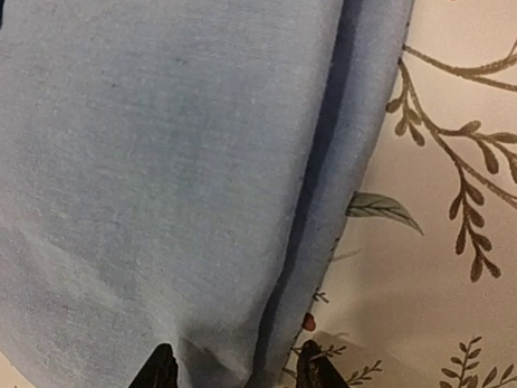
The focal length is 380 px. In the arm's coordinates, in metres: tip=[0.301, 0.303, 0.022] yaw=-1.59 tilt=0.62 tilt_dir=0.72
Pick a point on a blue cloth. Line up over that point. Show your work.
Blue cloth: at (178, 126)
Going straight down, the gripper lands at: (243, 351)
Offset right in the picture ≈ -0.021 m
Offset up in the picture ≈ 0.064 m
Picture right, in the arm's axes = (cos(yaw), sin(yaw)) = (cos(-1.59), sin(-1.59)) = (-0.019, -1.000)
Picture up, in the arm's axes = (-sin(yaw), cos(yaw)) = (1.000, -0.019)
Move = offset right × picture right + offset up × picture up = -0.021 × (-0.019, -1.000) + 0.064 × (1.000, -0.019) = (0.064, 0.020) m
Target = tip + move = (0.301, 0.303) + (0.064, 0.020) = (0.365, 0.323) m
Length of the move = √(0.064² + 0.020²) = 0.067 m
Lined up before the move (within 0.02 m)? 0.067 ≥ 0.02, so no
